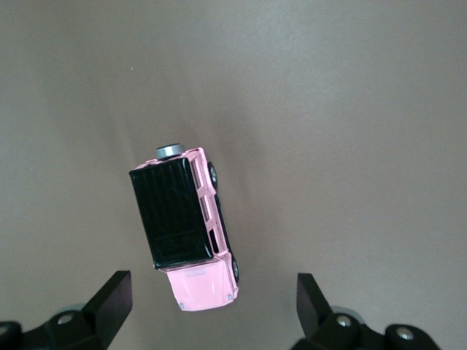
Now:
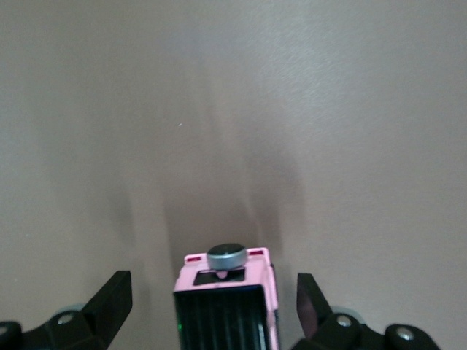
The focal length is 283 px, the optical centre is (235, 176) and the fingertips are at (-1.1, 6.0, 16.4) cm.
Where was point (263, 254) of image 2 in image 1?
[198, 151]
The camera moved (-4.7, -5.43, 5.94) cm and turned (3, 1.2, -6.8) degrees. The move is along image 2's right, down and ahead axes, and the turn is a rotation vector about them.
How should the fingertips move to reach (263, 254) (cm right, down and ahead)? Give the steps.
In image 1: (198, 151)
Lens distortion: small
Without the rotation = (198, 151) rotated by (-3, -1.2, 6.8) degrees = (194, 161)
Disparity in y = 161 - 254 = -93 px
Pixels from centre = 161 - 176 = -15 px
Depth = (focal length × move down - pixels from centre × move ahead) / disparity = (283 × (-5.43) - (-15) × 5.94) / (-93) = (-1536.69 - (-89.1)) / (-93) = -1447.59 / (-93) = 15.6 cm
Right of the camera = (x - centre x) × depth / focal length = (263 - 235) × 15.6 / 283 = 1.5 cm
Down from the camera = (y - centre y) × depth / focal length = (254 - 176) × 15.6 / 283 = 4.3 cm
From the fingertips = (right, down, depth) - fingertips = (1.5, 4.3, 15.6) - (-1.1, 6.0, 16.4) = (2.6, -1.7, -0.8) cm
If I closed now, would that point be between the fingertips? maybe
